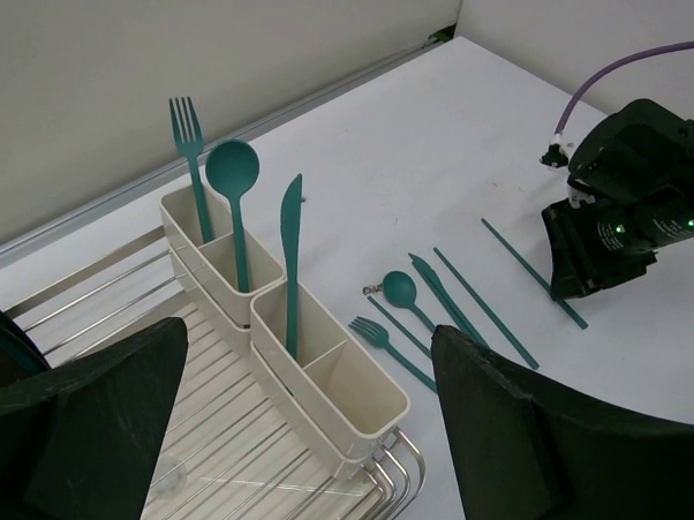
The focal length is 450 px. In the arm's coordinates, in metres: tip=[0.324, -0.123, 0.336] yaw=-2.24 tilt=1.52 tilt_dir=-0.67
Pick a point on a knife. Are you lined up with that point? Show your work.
Knife: pixel (291, 255)
Where the gripper would land if lowered straight down: (309, 506)
Error right in the image ~ -0.017 m
Error up in the image ~ 0.133 m
Image right, in the arm's axes = (cos(yaw), sin(yaw)) = (cos(-2.24), sin(-2.24)) = (-0.620, -0.784)
Image up, in the arm's axes = (-sin(yaw), cos(yaw)) = (0.784, -0.620)
Move = error right * image right + error up * image up = -0.017 * (-0.620, -0.784) + 0.133 * (0.784, -0.620) = (0.115, -0.069) m
New position = tip + move = (0.324, -0.123) + (0.115, -0.069) = (0.439, -0.192) m
Distance to move = sqrt(0.115**2 + (-0.069)**2) = 0.134 m
Lined up (within 0.02 m)? 0.134 >= 0.02, so no
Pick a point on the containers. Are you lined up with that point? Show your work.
Containers: pixel (336, 369)
Where the gripper would land if lowered straight down: (309, 506)
Error right in the image ~ 0.018 m
Error up in the image ~ 0.071 m
Image right, in the arm's axes = (cos(yaw), sin(yaw)) = (cos(-2.24), sin(-2.24)) = (-0.620, -0.784)
Image up, in the arm's axes = (-sin(yaw), cos(yaw)) = (0.784, -0.620)
Move = error right * image right + error up * image up = 0.018 * (-0.620, -0.784) + 0.071 * (0.784, -0.620) = (0.045, -0.058) m
New position = tip + move = (0.324, -0.123) + (0.045, -0.058) = (0.369, -0.181) m
Distance to move = sqrt(0.045**2 + (-0.058)**2) = 0.073 m
Lined up (within 0.02 m)? 0.073 >= 0.02, so no
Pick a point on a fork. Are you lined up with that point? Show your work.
Fork: pixel (194, 150)
Where the gripper would land if lowered straight down: (309, 506)
Error right in the image ~ -0.105 m
Error up in the image ~ 0.237 m
Image right, in the arm's axes = (cos(yaw), sin(yaw)) = (cos(-2.24), sin(-2.24)) = (-0.620, -0.784)
Image up, in the arm's axes = (-sin(yaw), cos(yaw)) = (0.784, -0.620)
Move = error right * image right + error up * image up = -0.105 * (-0.620, -0.784) + 0.237 * (0.784, -0.620) = (0.251, -0.065) m
New position = tip + move = (0.324, -0.123) + (0.251, -0.065) = (0.575, -0.188) m
Distance to move = sqrt(0.251**2 + (-0.065)**2) = 0.259 m
Lined up (within 0.02 m)? 0.259 >= 0.02, so no
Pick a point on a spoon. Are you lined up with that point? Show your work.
Spoon: pixel (233, 173)
Where the gripper would land if lowered straight down: (309, 506)
Error right in the image ~ -0.066 m
Error up in the image ~ 0.199 m
Image right, in the arm's axes = (cos(yaw), sin(yaw)) = (cos(-2.24), sin(-2.24)) = (-0.620, -0.784)
Image up, in the arm's axes = (-sin(yaw), cos(yaw)) = (0.784, -0.620)
Move = error right * image right + error up * image up = -0.066 * (-0.620, -0.784) + 0.199 * (0.784, -0.620) = (0.197, -0.072) m
New position = tip + move = (0.324, -0.123) + (0.197, -0.072) = (0.521, -0.195) m
Distance to move = sqrt(0.197**2 + (-0.072)**2) = 0.210 m
Lined up (within 0.02 m)? 0.210 >= 0.02, so no
